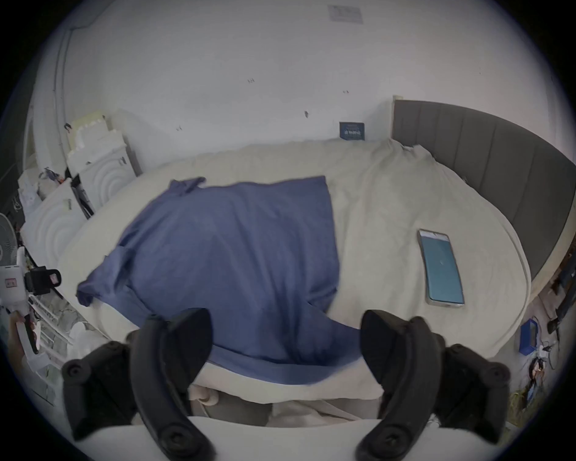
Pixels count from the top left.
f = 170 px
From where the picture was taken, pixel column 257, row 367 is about 15.8cm away.
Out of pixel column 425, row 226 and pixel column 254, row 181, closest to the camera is pixel column 425, row 226.
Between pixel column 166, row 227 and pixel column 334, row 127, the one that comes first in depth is pixel column 166, row 227.
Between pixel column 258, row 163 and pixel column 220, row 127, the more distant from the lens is pixel column 220, row 127.
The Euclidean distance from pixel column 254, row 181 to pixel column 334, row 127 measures 85.8cm.
